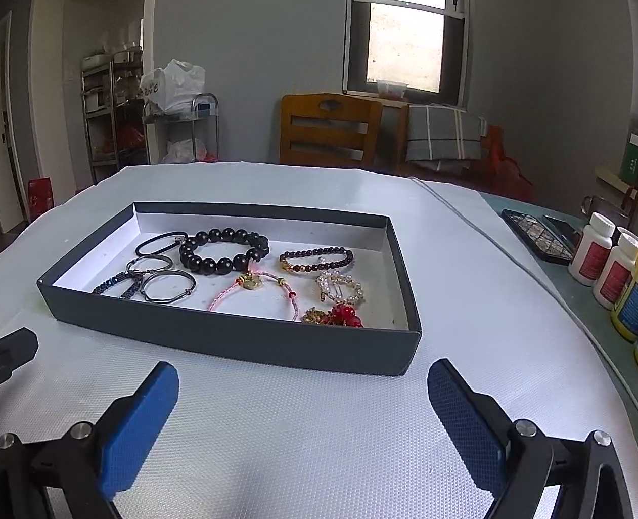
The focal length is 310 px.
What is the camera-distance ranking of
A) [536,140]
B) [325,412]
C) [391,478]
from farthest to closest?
[536,140] > [325,412] > [391,478]

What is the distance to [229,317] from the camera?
171 mm

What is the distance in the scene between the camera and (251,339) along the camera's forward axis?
0.180 m

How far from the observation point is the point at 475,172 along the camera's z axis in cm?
105.0

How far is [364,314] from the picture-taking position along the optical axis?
238 millimetres

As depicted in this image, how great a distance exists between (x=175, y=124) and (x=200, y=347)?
132.7 cm

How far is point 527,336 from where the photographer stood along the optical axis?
22.6cm

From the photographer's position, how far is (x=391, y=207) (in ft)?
1.481

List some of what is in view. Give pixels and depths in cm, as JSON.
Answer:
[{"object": "chair", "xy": [329, 130], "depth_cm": 117.1}]

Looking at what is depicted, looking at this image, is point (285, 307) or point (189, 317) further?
point (285, 307)

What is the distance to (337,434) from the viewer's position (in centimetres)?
15.2

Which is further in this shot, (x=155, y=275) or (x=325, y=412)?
(x=155, y=275)

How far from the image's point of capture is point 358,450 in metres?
0.144

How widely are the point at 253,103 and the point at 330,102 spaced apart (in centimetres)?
33.0

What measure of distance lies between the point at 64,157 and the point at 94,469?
2.644m

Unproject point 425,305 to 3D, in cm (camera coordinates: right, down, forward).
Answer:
(9.2, 3.9, 25.6)

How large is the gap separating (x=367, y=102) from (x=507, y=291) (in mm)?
1019

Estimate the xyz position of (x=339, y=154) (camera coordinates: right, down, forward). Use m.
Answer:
(0.090, -0.434, 1.237)
